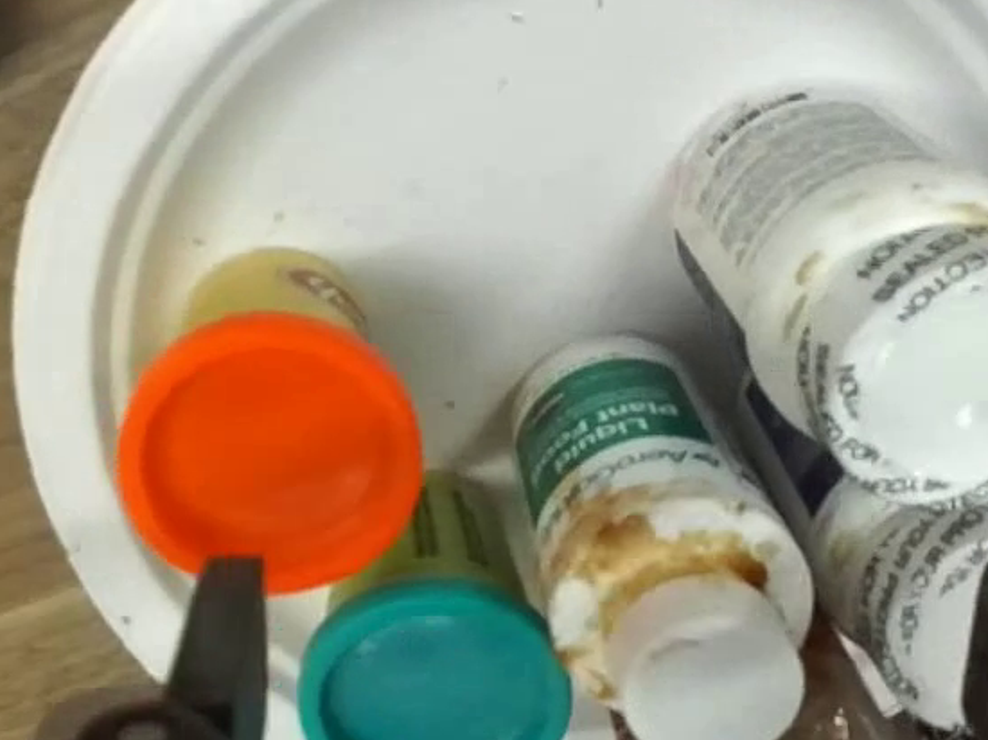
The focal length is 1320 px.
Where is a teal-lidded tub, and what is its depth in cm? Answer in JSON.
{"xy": [437, 694], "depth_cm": 23.6}
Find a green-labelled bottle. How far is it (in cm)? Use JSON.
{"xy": [638, 489], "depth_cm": 21.5}
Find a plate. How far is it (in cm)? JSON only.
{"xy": [514, 76], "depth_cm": 24.2}
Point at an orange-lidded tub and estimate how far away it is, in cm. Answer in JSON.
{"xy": [270, 453], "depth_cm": 21.7}
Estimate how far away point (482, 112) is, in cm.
24.5
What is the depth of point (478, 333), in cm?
26.8
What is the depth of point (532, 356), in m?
0.27
